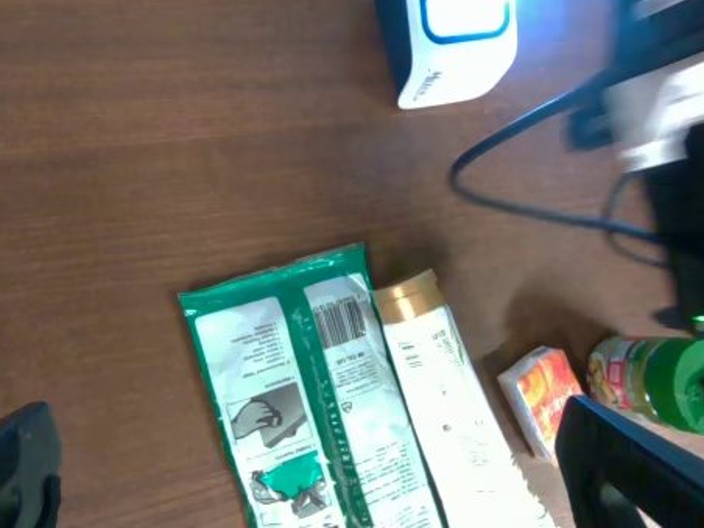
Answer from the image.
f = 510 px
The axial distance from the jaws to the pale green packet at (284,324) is 232 mm.
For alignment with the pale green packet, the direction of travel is left.
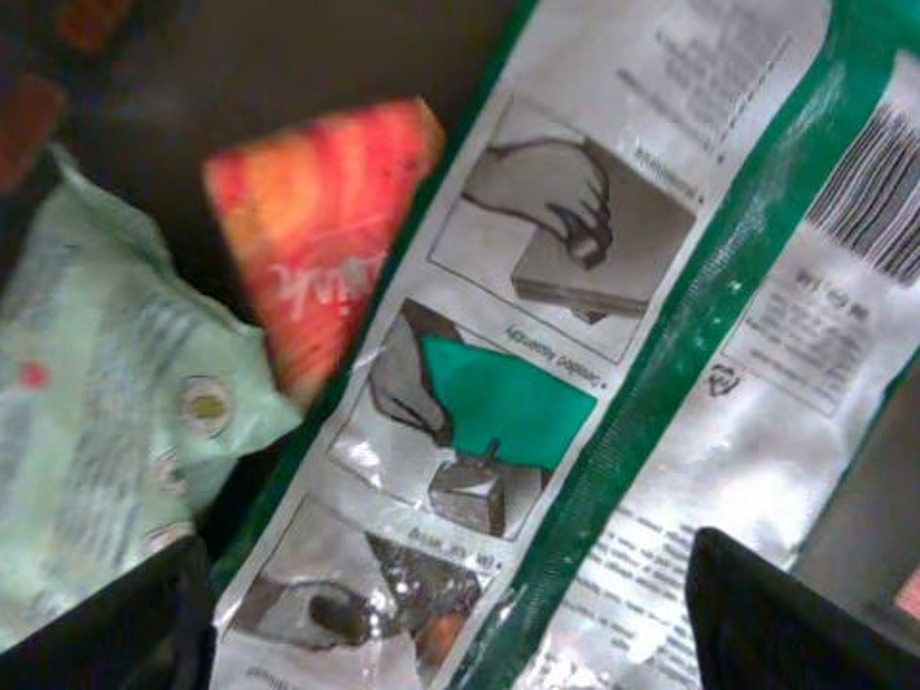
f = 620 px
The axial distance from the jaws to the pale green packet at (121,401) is 32 mm.
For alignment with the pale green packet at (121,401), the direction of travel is left.
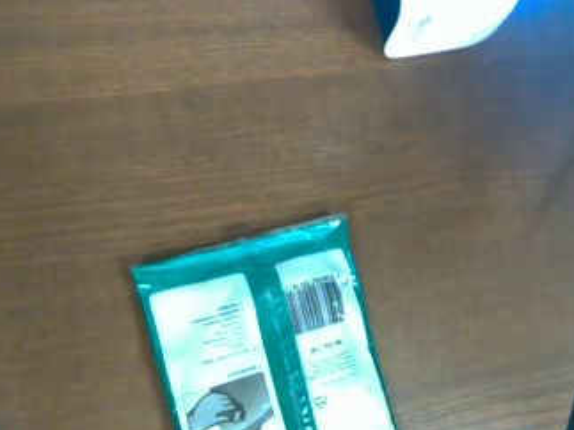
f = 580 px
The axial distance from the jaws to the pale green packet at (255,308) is 229 mm.
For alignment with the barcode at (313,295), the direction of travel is right.
